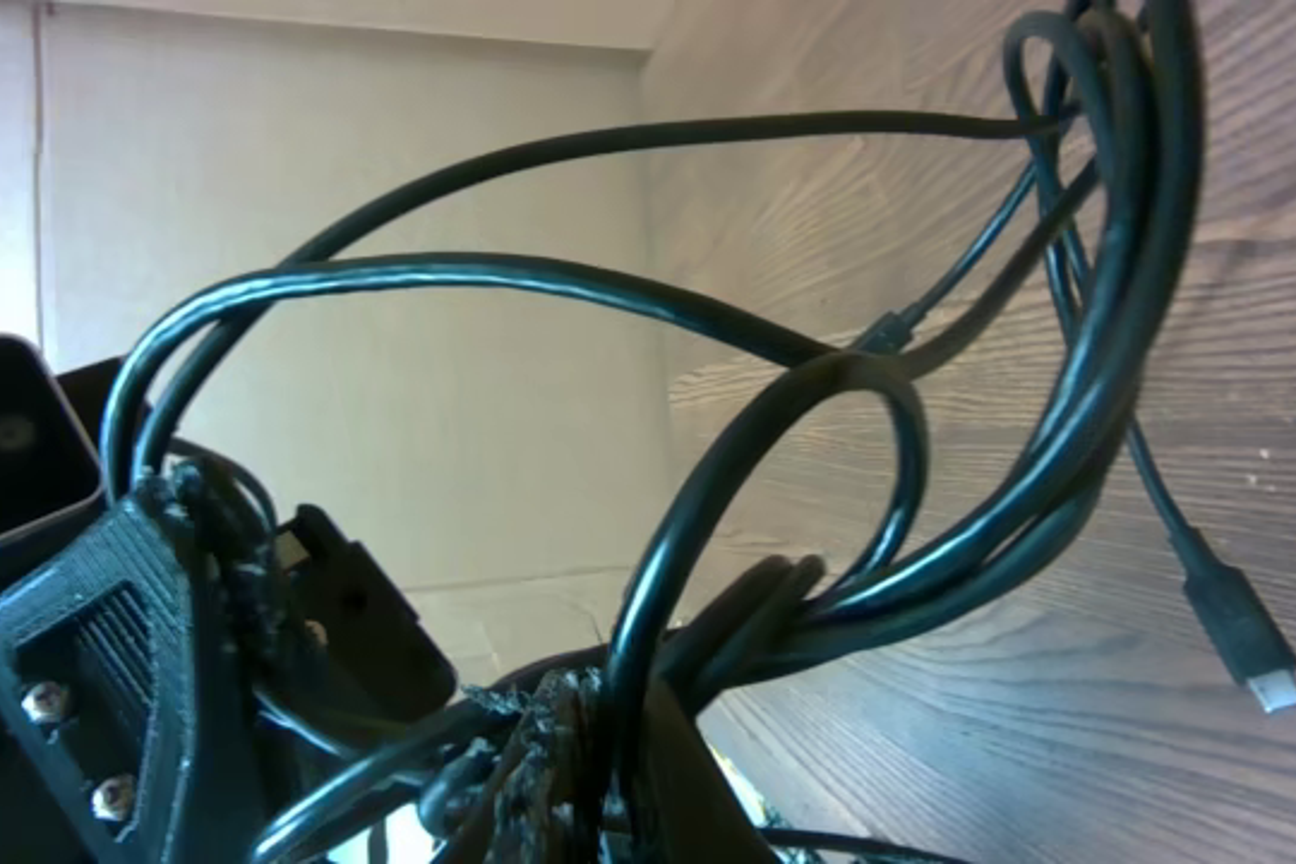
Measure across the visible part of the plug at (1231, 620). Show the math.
Actual size ≈ 2.3 cm
Edge pixels: (1208, 635), (1261, 602)
Apparent size = √((1261 - 1208)² + (635 - 602)²) = 62 px
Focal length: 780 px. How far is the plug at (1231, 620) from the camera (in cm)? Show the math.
Depth = focal length · actual size / apparent size = 780 · 2.3 / 62 = 28.9 cm
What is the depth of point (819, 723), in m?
0.622
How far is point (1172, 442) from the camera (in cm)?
30.8
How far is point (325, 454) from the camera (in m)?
0.881
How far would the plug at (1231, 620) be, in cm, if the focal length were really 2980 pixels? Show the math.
Depth = focal length · actual size / apparent size = 2980 · 2.3 / 62 = 110.5 cm
